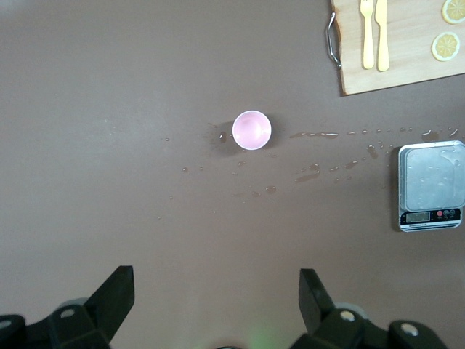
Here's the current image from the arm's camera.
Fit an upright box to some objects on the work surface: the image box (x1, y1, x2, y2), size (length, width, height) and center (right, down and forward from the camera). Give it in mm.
pink cup: [232, 111, 272, 150]; [79, 76, 55]; [41, -96, 613] mm

